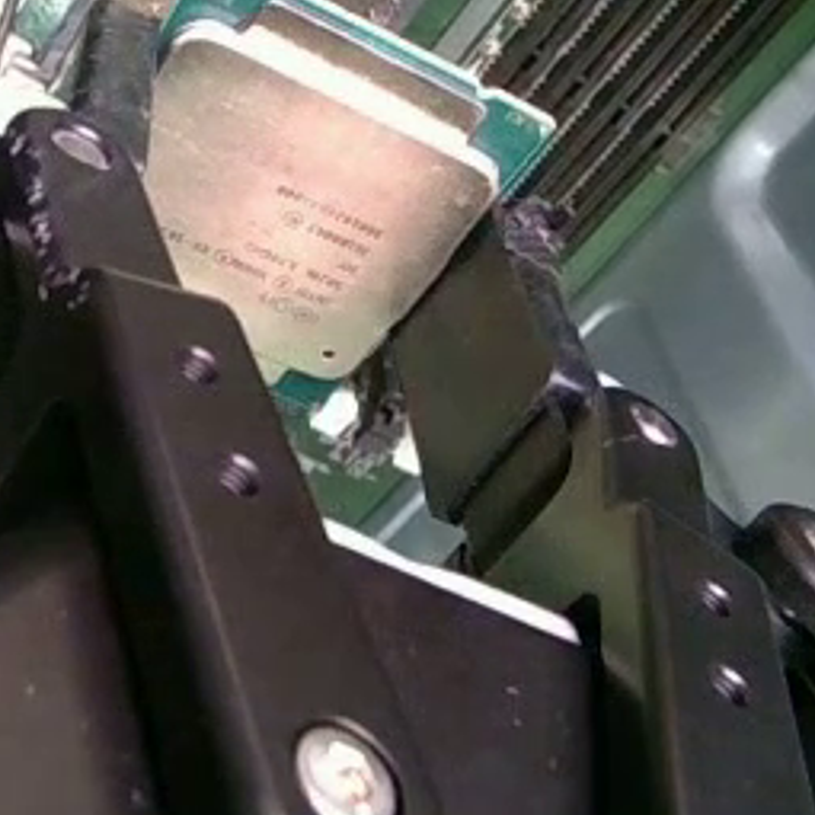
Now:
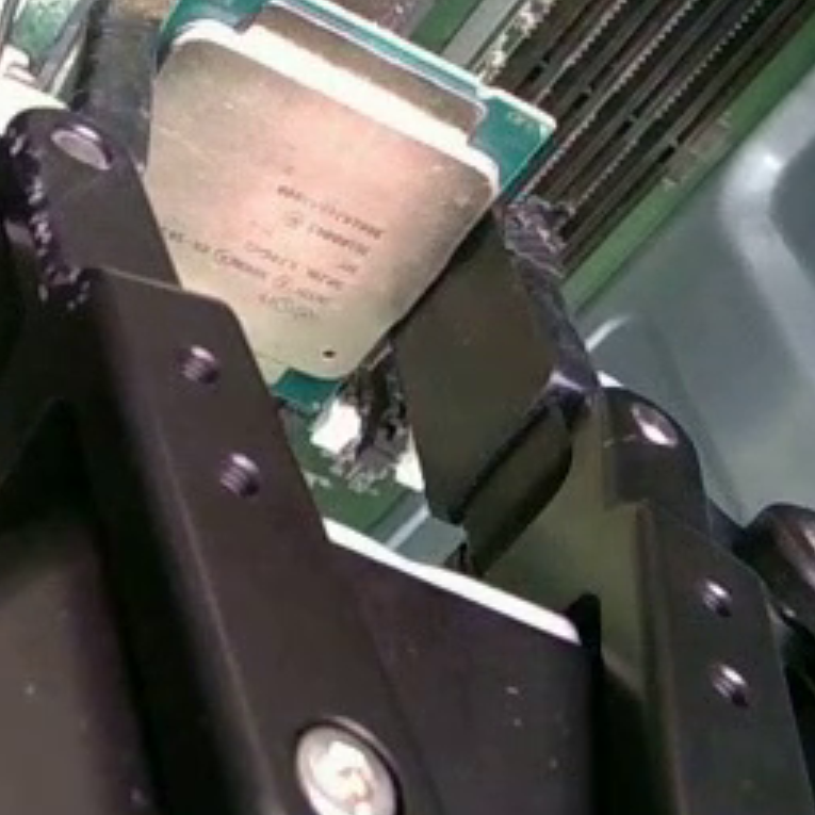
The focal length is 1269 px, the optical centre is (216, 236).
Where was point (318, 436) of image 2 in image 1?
[315, 420]
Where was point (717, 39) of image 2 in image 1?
[708, 28]
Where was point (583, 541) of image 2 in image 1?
on the gripper
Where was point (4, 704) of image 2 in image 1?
on the gripper
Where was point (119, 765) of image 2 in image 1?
on the gripper
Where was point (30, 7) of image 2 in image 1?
out of view
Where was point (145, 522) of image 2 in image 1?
on the gripper
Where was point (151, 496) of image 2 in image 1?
on the gripper
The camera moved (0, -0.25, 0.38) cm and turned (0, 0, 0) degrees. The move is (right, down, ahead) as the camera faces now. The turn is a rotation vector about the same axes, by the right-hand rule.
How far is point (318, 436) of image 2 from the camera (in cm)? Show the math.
Same point in image 1: (315, 420)
Lens distortion: small
Without the rotation = (315, 420) rotated by (0, 0, 0) degrees = (315, 420)
Shift in y = 420 - 436 = -16 px
Pixels from centre = 420 - 236 = 184 px
Depth = (focal length * move down - pixels from centre * move ahead) / shift = (1269 * (-0.25) - 184 * 0.38) / (-16) = (-317.25 - 69.92) / (-16) = -387.17 / (-16) = 24.2 cm
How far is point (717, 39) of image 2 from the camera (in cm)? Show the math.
Same point in image 1: (708, 28)
Lens distortion: small
Without the rotation = (708, 28) rotated by (0, 0, 0) degrees = (708, 28)
Shift in y = 28 - 39 = -11 px
Pixels from centre = 28 - 236 = -208 px
Depth = (focal length * move down - pixels from centre * move ahead) / shift = (1269 * (-0.25) - (-208) * 0.38) / (-11) = (-317.25 - (-79.04)) / (-11) = -238.21 / (-11) = 21.7 cm
